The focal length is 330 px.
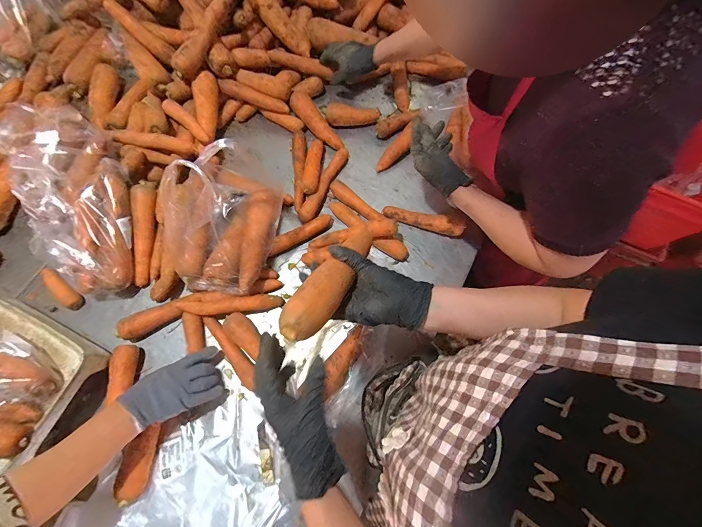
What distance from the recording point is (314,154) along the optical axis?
0.742m

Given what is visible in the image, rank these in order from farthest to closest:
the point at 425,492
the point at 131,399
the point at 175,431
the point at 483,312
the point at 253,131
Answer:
the point at 253,131 > the point at 175,431 > the point at 131,399 > the point at 483,312 > the point at 425,492

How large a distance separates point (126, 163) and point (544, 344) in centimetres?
78.6

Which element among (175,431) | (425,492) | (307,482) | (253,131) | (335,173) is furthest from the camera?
(253,131)

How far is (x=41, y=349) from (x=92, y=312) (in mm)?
133

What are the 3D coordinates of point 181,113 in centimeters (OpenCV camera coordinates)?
(-37.6, -33.2, 72.3)

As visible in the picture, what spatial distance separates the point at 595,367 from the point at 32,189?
911 mm

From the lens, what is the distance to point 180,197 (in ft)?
1.803

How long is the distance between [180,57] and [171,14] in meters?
0.221

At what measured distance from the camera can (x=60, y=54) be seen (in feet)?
2.682

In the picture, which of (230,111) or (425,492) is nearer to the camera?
(425,492)

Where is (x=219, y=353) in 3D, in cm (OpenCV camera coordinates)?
(-25.0, 17.0, 62.0)

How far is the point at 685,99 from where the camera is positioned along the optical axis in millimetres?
288

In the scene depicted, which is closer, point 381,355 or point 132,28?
point 381,355

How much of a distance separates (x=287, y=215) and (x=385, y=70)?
1.545ft

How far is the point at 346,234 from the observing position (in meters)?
0.670

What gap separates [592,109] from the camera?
1.005 ft

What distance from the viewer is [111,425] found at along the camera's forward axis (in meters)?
0.581

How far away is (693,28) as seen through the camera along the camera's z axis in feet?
0.902

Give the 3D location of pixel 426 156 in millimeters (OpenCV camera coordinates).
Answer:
(134, -190, 578)

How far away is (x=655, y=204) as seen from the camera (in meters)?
1.012

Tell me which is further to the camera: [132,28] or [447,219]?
[132,28]

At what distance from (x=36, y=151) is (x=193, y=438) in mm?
621
